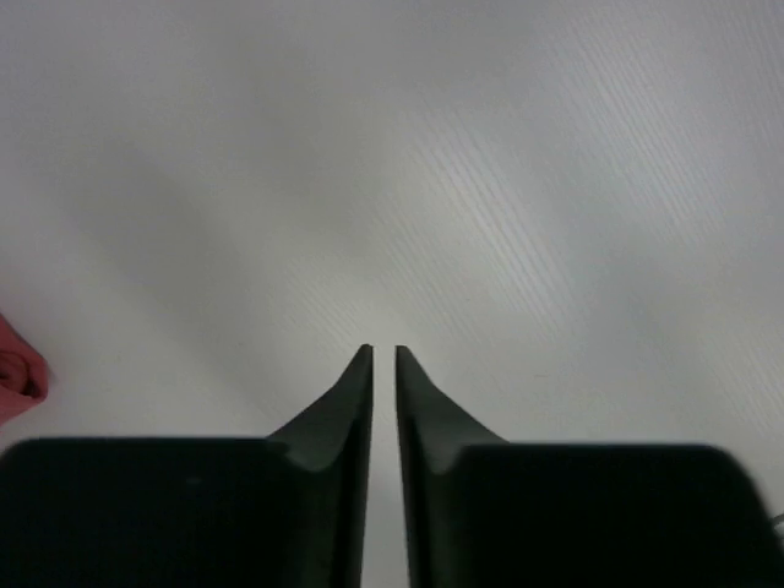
The lateral offset of the cloth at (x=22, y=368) from the gripper fingertips is 23.9 cm to the left.
Measured along the approach axis, the fingertips are short of the cloth by 8.4 cm.
